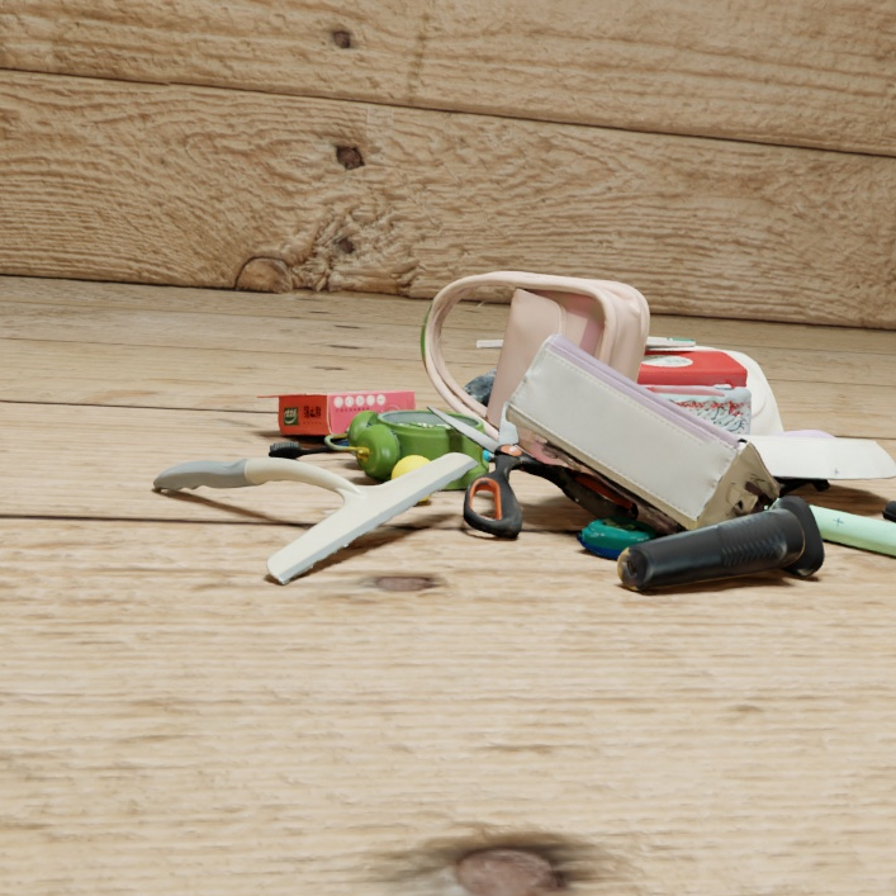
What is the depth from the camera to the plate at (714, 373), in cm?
137.5
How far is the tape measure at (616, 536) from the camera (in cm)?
90.0
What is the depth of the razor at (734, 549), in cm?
84.7
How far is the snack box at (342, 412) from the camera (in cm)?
121.3
